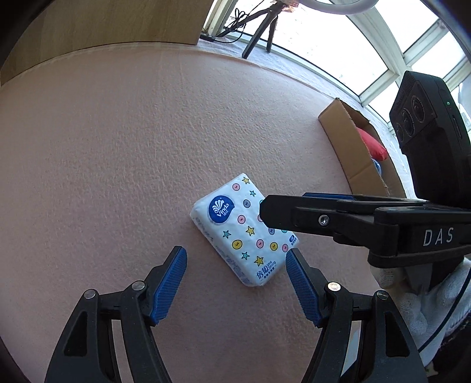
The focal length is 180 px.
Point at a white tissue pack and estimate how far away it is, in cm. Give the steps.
Location: (226, 216)
Opposite edges: (214, 191), (277, 270)
Size in the image = sqrt((277 - 214)**2 + (270 - 191)**2) = 101 px
Physical size ~ 7.3 cm
Distance from the camera = focal length * physical size / size in the image = 180 * 7.3 / 101 = 13.0 cm
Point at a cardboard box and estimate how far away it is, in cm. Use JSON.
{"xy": [339, 120], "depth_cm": 26.4}
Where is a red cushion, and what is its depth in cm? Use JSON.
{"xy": [378, 152], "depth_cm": 24.5}
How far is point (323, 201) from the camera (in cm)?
8.4
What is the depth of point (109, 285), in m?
0.093
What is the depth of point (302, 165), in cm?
22.2
